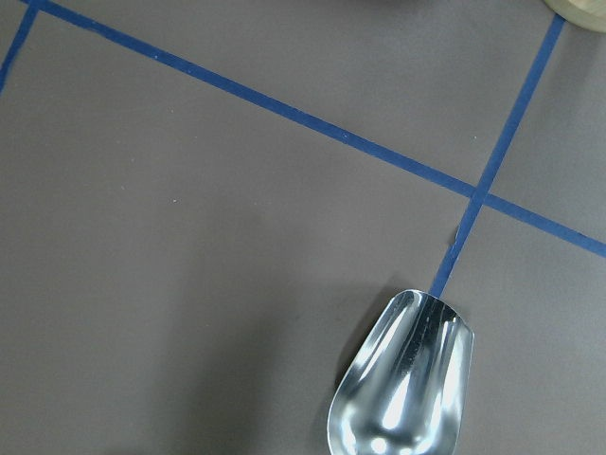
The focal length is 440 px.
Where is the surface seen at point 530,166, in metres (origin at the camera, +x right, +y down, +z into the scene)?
(0.182, -0.048, 0.353)

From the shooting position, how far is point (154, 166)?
360 mm

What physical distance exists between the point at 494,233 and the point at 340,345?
15.4 centimetres

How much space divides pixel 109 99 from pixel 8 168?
4.04 inches

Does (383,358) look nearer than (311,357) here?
Yes

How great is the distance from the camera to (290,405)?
1.172 ft

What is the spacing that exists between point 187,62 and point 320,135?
0.125m

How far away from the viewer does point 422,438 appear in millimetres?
323

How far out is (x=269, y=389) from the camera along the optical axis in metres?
0.358

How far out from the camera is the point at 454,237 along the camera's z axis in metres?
0.354

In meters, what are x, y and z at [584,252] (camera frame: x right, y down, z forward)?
(0.226, 0.021, 0.351)

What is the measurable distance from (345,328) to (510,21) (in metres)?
0.282

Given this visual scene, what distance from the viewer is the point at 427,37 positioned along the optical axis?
35.4 centimetres

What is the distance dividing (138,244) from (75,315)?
79mm

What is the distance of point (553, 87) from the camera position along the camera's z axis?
352mm

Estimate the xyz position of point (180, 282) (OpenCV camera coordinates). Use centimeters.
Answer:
(-10.2, 4.6, 36.0)

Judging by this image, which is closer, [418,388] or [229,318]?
[418,388]

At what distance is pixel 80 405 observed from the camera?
1.185 feet

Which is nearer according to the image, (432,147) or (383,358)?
(383,358)

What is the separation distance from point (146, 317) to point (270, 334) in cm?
10.3

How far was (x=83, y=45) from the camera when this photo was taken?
362 mm
